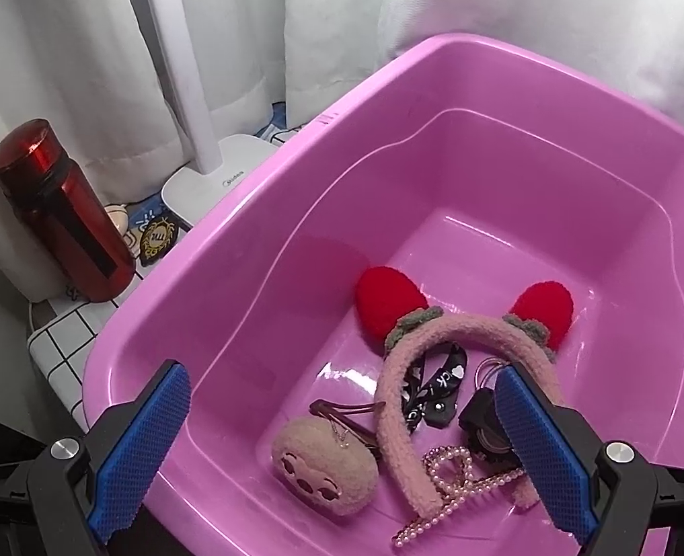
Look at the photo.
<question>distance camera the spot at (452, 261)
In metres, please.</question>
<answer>Its depth is about 0.377 metres.</answer>
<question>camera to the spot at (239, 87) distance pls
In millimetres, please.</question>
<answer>Looks like 423 millimetres.</answer>
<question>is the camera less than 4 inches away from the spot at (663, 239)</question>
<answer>no</answer>
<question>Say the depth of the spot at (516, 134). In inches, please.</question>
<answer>It's 12.0 inches away.</answer>
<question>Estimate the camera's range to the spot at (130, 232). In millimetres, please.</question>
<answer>Its depth is about 411 millimetres.</answer>
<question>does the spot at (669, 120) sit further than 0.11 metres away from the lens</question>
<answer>yes</answer>
